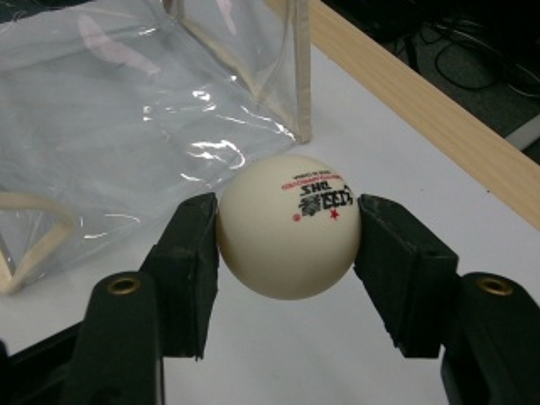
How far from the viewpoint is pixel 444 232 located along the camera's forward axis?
0.927 feet

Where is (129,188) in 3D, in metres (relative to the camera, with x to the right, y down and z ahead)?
(-0.104, -0.011, 0.267)

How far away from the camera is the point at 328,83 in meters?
0.358

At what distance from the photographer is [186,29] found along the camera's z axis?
37.1 cm

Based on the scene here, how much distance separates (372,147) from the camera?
32.0 cm

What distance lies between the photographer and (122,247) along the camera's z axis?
242 millimetres

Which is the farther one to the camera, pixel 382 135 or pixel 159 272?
pixel 382 135

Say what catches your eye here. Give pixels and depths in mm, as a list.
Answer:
- bag (95, 127): 293 mm

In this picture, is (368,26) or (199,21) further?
(368,26)

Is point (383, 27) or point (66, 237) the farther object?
point (383, 27)

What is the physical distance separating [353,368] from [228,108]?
0.742ft

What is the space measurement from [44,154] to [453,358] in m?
0.298

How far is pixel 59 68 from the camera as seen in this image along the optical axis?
0.323 m

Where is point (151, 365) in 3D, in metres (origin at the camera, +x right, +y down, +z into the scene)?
(-0.017, 0.023, 0.050)

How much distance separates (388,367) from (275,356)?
6.9cm

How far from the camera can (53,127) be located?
288 millimetres

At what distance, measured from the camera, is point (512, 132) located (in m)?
1.289
